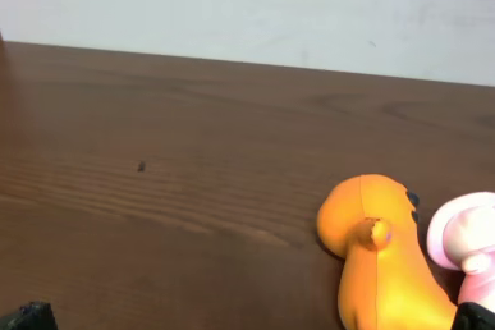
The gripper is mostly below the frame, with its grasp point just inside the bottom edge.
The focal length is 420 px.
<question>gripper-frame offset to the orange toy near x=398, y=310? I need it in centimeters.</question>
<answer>8 cm right, then 9 cm down, then 10 cm forward</answer>
